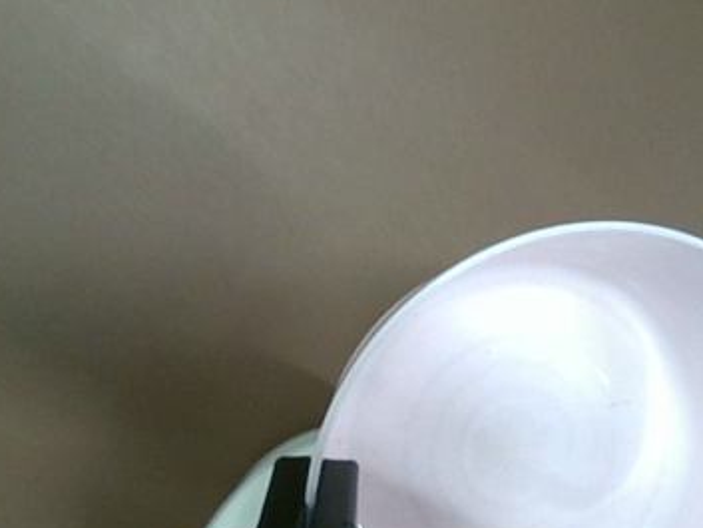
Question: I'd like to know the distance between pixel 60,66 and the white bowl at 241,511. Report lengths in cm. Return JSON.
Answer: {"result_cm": 16.8}

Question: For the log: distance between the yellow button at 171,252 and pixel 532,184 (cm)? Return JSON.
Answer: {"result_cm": null}

